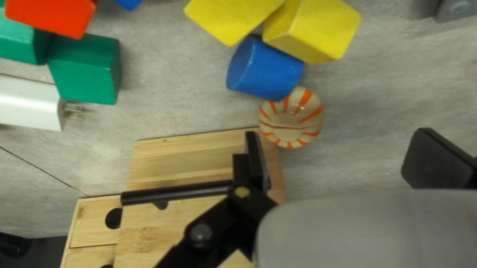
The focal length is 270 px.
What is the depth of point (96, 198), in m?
0.44
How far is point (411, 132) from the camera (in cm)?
32.2
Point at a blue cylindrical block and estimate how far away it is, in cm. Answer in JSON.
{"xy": [265, 69], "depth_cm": 17.7}
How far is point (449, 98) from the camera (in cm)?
26.3
